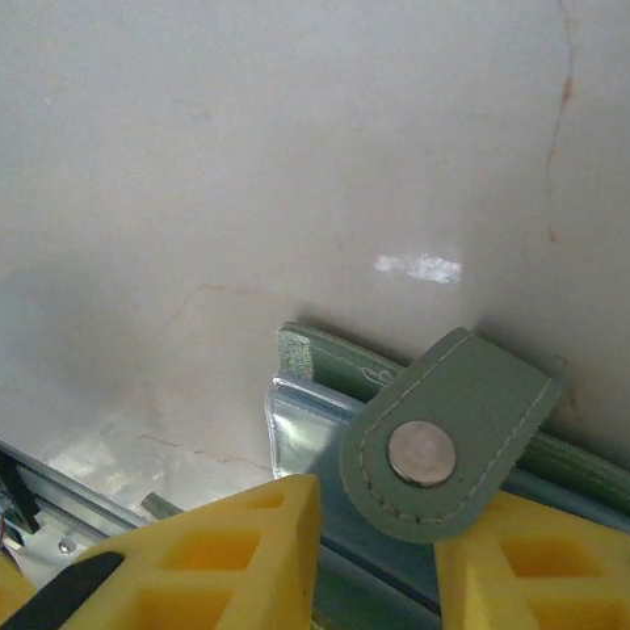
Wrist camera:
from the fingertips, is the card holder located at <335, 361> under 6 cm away yes
